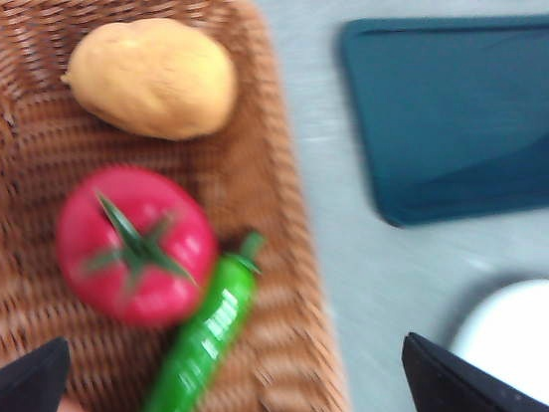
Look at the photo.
Sweeping upward from the bottom border of the picture, would the yellow-orange potato be reached before the green chili pepper at <196, 363>?
no
In the camera image, if the gripper moves a little to the left, is it moving toward or away from the tomato at <136, 246>?
toward
A card covers exactly one half of the image, right or left. Which half must it be if the yellow-orange potato is hidden?
left
